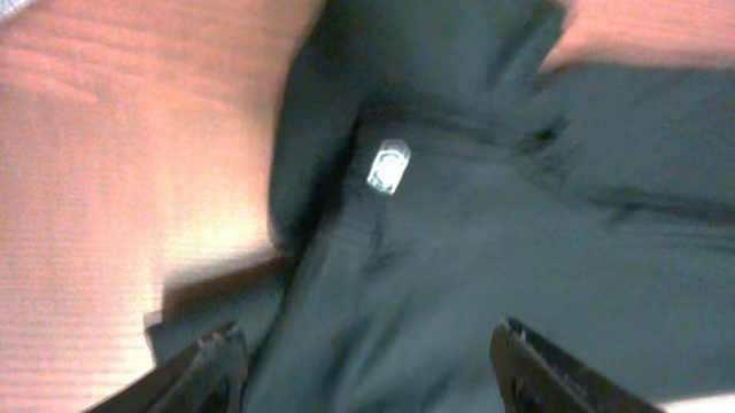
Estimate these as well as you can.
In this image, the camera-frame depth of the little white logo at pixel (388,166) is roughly 0.241 metres.
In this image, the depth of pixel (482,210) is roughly 0.256 metres.
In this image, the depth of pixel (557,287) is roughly 0.268 metres.
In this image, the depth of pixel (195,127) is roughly 0.218 metres.
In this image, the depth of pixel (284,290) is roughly 0.229 metres.
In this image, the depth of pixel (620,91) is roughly 0.278 metres.
